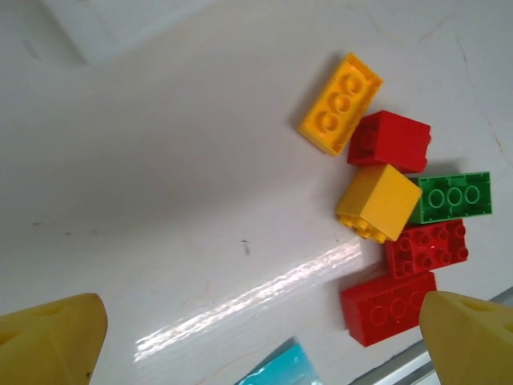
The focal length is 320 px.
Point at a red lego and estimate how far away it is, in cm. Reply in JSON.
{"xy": [385, 138], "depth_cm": 19.4}
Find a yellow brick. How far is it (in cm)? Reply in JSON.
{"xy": [329, 126], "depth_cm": 20.8}
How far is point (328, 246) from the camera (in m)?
0.22
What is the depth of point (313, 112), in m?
0.20
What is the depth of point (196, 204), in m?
0.19
